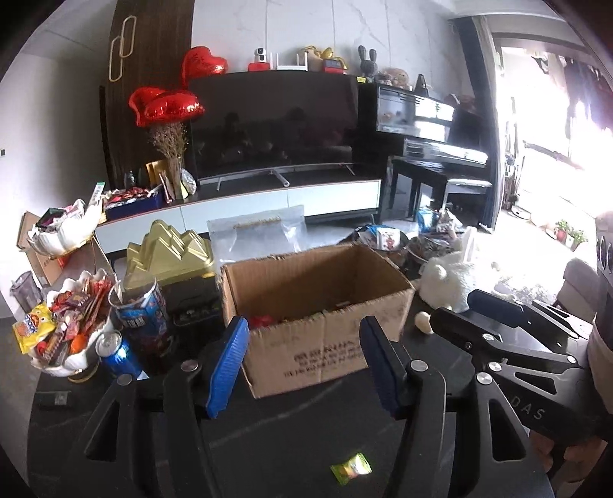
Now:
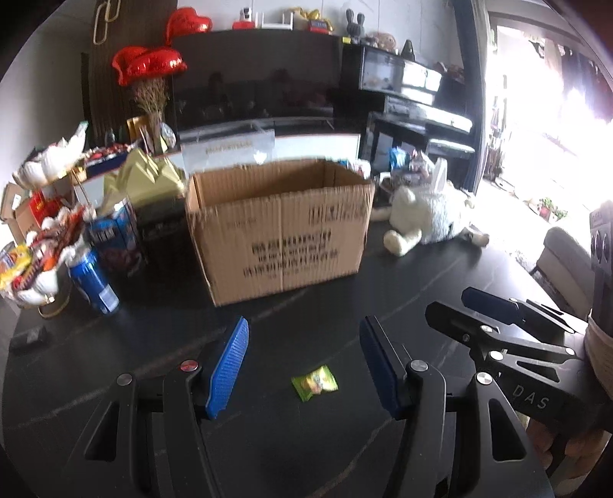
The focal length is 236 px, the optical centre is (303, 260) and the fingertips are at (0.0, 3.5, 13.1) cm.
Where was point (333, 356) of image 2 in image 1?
[367, 444]
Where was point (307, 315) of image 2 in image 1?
[343, 406]
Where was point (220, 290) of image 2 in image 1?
[260, 388]
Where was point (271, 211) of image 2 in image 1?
[315, 328]
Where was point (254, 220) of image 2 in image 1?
[297, 337]
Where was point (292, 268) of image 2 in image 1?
[331, 366]
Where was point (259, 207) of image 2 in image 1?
[303, 327]
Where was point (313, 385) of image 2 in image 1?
[349, 471]
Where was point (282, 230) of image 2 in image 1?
[323, 341]
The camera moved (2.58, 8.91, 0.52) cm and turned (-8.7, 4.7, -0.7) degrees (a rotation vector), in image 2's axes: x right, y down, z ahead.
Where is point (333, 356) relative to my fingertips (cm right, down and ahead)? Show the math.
In image 1: (367, 444)
Lens distortion: too large to triangulate
Estimated depth ≈ 27.2 cm
Right of the camera ≈ 3.6 cm
Down from the camera ≈ 11.8 cm
From the fingertips = (right, down, depth) - fingertips = (3.6, 11.8, 27.2) - (0.0, 3.5, 13.1) = (3.6, 8.3, 14.1) cm
Between the fingers? no
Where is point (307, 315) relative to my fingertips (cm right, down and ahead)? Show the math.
In image 1: (343, 406)
Lens distortion: too large to triangulate
Estimated depth ≈ 31.9 cm
Right of the camera ≈ 0.5 cm
Down from the camera ≈ 7.6 cm
From the fingertips = (right, down, depth) - fingertips = (0.5, 7.6, 31.9) - (0.0, 3.5, 13.1) = (0.5, 4.1, 18.8) cm
Between the fingers? no
